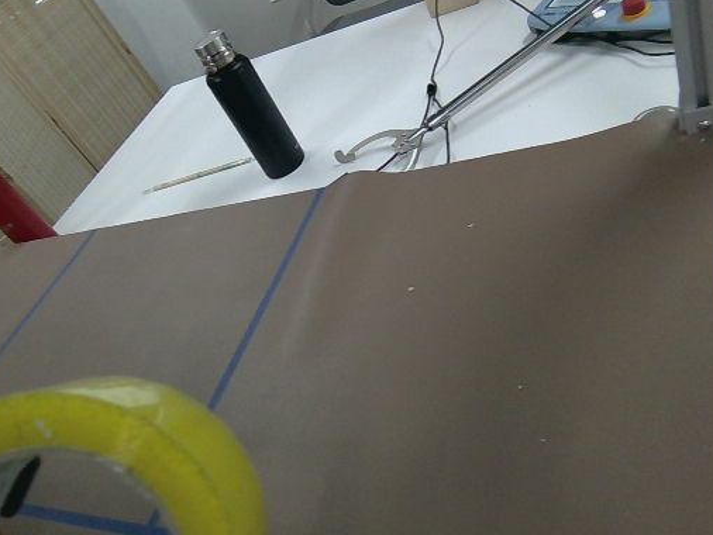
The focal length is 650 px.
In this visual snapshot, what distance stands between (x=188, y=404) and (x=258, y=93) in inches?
33.51

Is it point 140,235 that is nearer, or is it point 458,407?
point 458,407

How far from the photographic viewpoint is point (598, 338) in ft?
1.43

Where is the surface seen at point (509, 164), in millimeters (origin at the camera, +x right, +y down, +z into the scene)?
(144, -97, 616)

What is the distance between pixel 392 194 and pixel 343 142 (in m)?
0.40

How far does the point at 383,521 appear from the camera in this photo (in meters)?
0.41

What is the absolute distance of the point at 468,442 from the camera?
1.396ft

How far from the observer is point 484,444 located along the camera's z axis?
1.377 feet

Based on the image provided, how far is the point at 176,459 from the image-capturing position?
17.7 centimetres

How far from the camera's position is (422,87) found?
104.7cm

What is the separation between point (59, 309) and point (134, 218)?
0.39 m

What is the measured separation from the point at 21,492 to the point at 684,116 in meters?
0.52

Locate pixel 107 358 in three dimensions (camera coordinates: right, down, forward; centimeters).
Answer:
(-26.7, 9.8, 69.3)

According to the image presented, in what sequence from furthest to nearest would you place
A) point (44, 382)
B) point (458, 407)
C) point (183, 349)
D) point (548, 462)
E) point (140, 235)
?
point (140, 235) > point (44, 382) > point (183, 349) > point (458, 407) > point (548, 462)

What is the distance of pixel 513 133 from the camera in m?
0.83

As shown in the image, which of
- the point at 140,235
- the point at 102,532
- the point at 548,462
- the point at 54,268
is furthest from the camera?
the point at 54,268

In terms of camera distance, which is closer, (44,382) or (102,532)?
(102,532)

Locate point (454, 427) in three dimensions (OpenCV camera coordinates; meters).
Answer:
(0.066, 0.108, 0.438)

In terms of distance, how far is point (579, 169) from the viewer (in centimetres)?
56.5

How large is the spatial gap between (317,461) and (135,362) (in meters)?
0.28

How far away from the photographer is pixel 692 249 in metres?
0.45

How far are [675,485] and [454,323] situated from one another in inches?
7.79

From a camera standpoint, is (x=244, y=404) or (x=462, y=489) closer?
(x=462, y=489)
